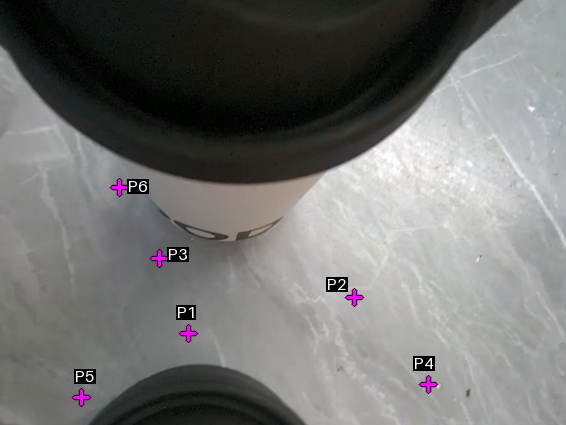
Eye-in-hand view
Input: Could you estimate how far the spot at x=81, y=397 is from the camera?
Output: about 0.149 m
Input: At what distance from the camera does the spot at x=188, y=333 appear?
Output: about 0.163 m
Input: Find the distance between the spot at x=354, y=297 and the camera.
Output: about 0.178 m
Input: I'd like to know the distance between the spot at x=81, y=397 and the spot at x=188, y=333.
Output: about 0.046 m
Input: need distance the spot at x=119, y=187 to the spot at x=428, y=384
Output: about 0.144 m
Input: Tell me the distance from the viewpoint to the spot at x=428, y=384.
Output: about 0.173 m
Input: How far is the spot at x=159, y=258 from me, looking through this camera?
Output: about 0.169 m
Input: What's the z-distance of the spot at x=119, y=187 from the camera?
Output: about 0.174 m
